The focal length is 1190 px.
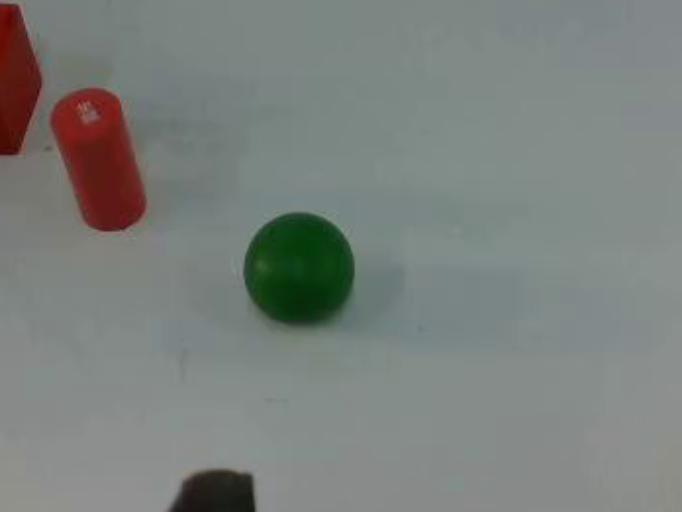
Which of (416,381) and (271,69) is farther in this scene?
(271,69)

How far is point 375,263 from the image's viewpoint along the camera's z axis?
0.50 m

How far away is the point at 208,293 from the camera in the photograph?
48.9 cm

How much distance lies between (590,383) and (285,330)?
0.393 ft

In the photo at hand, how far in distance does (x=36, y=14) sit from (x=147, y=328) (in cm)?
21.2

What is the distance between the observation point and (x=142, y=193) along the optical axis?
20.21 inches

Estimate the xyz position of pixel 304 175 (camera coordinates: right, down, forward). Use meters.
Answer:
(-0.016, -0.036, 0.529)

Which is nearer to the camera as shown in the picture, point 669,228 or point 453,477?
point 453,477

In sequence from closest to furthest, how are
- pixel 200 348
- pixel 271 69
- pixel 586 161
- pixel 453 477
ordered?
pixel 453 477 < pixel 200 348 < pixel 586 161 < pixel 271 69

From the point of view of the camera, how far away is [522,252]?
498 mm

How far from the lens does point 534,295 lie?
48.4cm

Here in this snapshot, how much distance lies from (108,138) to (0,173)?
88 millimetres

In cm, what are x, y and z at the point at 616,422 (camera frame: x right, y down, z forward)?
(10.1, 6.1, 44.6)

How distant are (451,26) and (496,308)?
173mm

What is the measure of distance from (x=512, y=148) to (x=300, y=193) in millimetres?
97

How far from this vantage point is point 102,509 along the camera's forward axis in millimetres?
429

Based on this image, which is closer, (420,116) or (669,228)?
(669,228)

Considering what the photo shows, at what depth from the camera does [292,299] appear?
1.502ft

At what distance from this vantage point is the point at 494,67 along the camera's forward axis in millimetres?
569

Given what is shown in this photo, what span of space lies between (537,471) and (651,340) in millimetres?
75

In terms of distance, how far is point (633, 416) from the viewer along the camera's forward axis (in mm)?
448

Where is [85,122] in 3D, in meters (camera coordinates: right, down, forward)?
(-0.101, -0.053, 0.467)

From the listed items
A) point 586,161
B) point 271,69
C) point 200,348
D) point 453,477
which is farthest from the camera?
point 271,69
